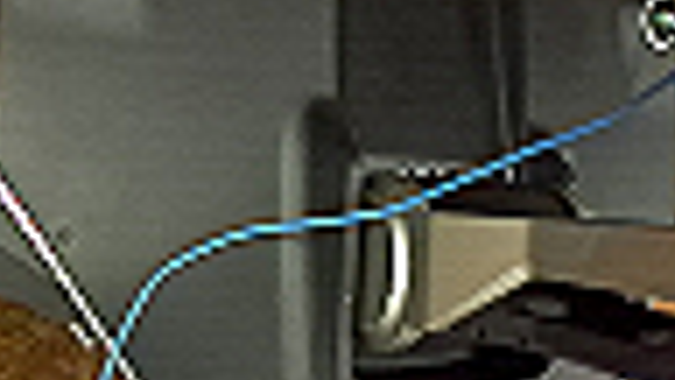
1. Which has the larger depth value, the surface at (221, 270) or the surface at (580, 38)?
The surface at (580, 38) is the farther one.
2. depth check: the surface at (116, 186) vs the surface at (544, 17), which is farther
My answer is the surface at (544, 17).
3. Which is more close to camera, the surface at (179, 256) or the surface at (544, 3)?
The surface at (179, 256).
4. depth from camera for the surface at (425, 306)
(Unit: cm)
That's 39 cm.
5. How far are the surface at (425, 306) and the surface at (544, 3) from each other? (Unit: cm)
Looks like 35 cm.
